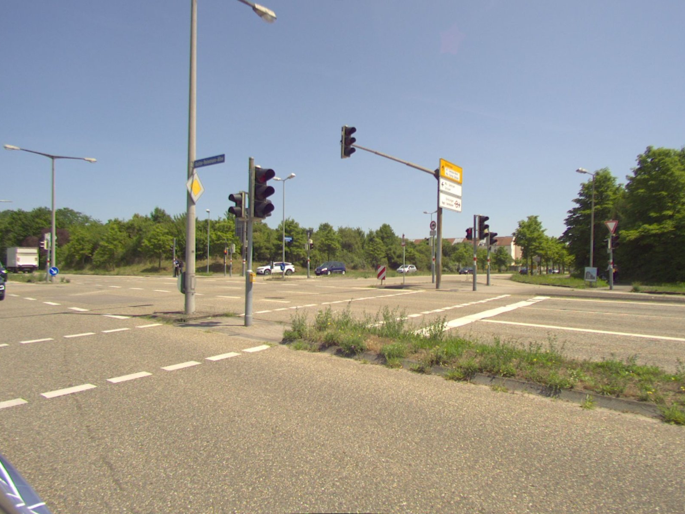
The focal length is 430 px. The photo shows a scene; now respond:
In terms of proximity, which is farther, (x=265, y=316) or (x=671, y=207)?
(x=671, y=207)

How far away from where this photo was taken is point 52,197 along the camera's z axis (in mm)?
30014

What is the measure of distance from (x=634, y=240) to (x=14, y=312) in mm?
35715

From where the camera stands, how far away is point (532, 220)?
4482 centimetres

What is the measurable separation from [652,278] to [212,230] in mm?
55234

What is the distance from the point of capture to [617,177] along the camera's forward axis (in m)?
40.3

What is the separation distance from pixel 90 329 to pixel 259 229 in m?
61.9

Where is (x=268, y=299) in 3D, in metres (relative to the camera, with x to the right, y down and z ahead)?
(-2.91, 1.62, 16.86)

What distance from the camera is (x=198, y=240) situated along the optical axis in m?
63.3

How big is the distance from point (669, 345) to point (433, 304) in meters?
7.35

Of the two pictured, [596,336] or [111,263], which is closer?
[596,336]

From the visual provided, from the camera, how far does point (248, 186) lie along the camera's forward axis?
9.71 meters

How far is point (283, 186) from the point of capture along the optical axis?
31598 mm

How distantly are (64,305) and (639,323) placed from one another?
1726cm

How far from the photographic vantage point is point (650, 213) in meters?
30.7

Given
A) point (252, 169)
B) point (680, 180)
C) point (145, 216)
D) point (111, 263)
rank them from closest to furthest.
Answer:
1. point (252, 169)
2. point (680, 180)
3. point (111, 263)
4. point (145, 216)

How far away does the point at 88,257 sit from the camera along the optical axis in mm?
73215

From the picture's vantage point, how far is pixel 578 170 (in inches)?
1081

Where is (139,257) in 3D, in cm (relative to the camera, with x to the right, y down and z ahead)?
(-3044, 1, 6390)

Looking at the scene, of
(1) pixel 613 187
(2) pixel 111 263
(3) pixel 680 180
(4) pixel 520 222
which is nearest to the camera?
(3) pixel 680 180

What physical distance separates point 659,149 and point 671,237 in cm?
647

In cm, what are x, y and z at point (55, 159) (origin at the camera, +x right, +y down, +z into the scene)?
(-2043, -673, 3028)

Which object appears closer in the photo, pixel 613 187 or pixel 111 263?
pixel 613 187
